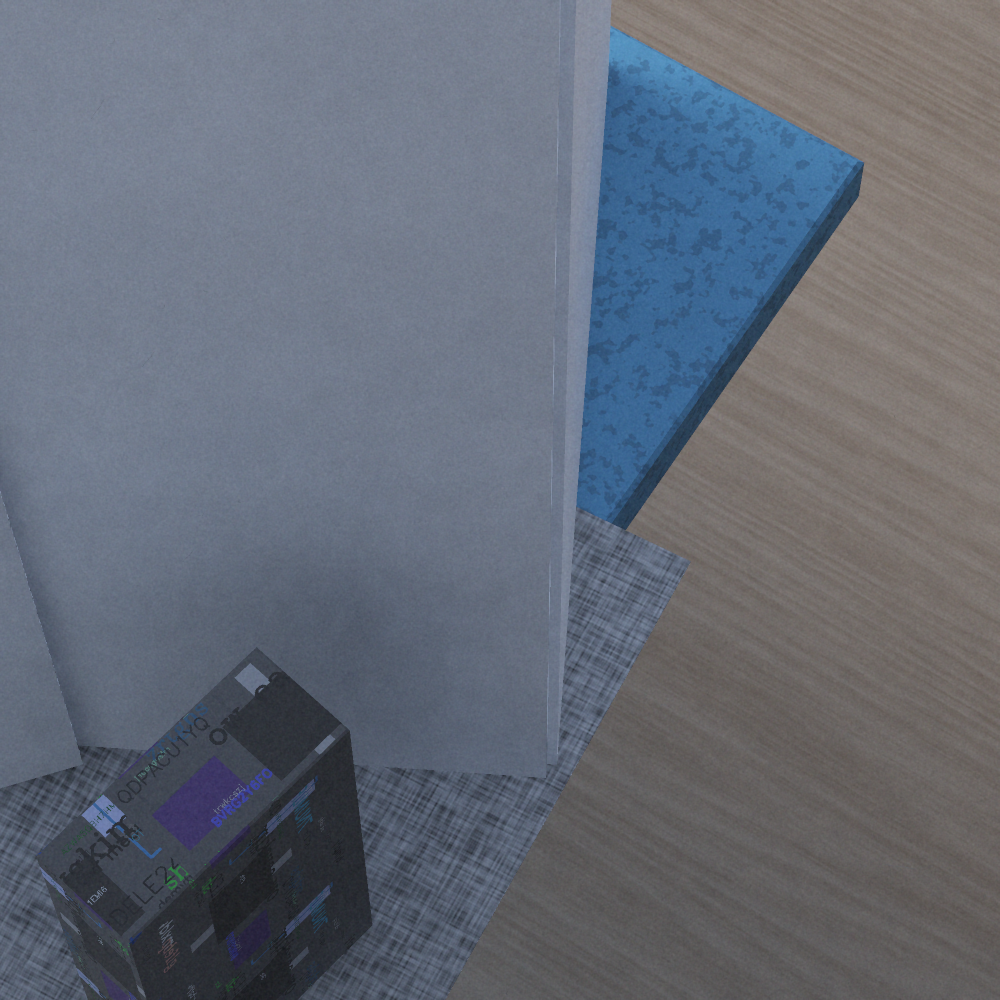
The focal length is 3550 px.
**Question:** From the camera's point of view, is the point at 830,436 or the box at 219,853 farther away?
**Answer:** the point at 830,436

**Question:** Judging from the image, how far is the box at 219,853 from the point at 358,952, in metres?
**Answer:** 0.19 m

**Question:** Work out which of the point at 21,619 and the point at 694,191 is closer to the camera.
**Answer:** the point at 21,619

**Question:** Is distance camera to the point at 973,147 smaller than 1 m?
**Answer:** no

**Question:** Is the point at 419,707 at less than 2 m from the camera?
**Answer:** yes

**Question:** Guess how far the point at 358,952 is from the lens. Give it in metres.
**Answer:** 1.22 m

